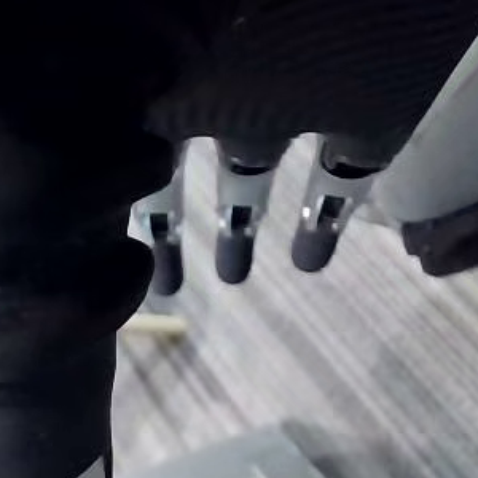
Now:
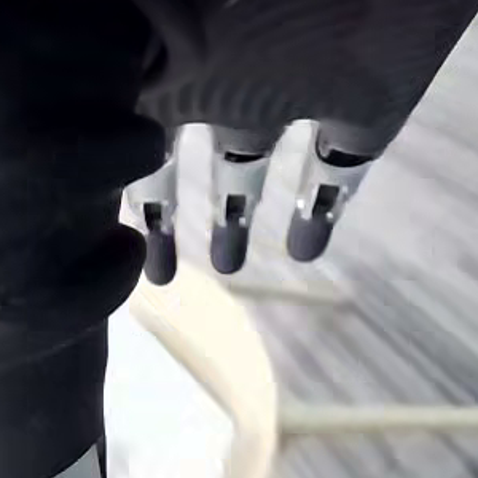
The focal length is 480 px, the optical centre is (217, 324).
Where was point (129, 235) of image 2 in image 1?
on the gripper
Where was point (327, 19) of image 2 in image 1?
on the gripper
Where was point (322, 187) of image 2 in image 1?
on the gripper
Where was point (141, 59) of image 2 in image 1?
on the gripper
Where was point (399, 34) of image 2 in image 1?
on the gripper
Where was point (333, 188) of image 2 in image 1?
on the gripper
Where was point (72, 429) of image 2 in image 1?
on the gripper
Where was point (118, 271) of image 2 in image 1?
on the gripper
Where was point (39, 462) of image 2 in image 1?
on the gripper
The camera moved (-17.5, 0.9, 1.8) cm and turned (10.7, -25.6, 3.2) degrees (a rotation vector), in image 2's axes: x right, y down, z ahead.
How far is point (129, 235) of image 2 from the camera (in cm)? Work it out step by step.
Same point in image 1: it moves with the camera, so can't triangulate
Depth ≈ 7.4 cm
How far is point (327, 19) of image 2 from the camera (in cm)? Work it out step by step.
Same point in image 1: it moves with the camera, so can't triangulate
Depth ≈ 7.1 cm
